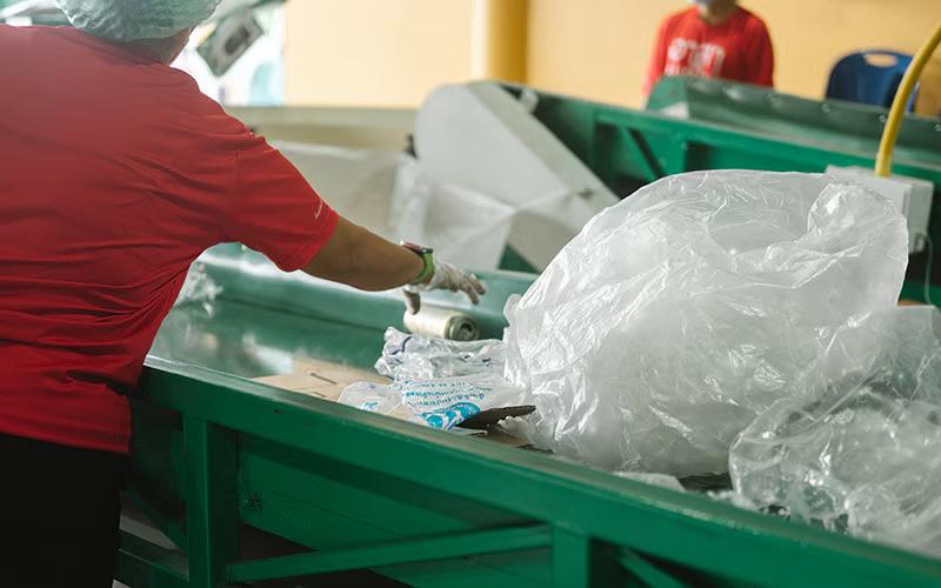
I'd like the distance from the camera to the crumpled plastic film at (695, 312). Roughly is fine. 256 cm.
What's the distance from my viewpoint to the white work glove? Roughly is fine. 308 cm.
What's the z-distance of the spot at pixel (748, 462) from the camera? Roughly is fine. 241 cm.
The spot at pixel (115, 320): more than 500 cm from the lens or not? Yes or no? No.
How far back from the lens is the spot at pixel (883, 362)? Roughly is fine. 256 cm.
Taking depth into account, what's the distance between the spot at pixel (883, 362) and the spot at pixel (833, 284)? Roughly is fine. 15 cm.
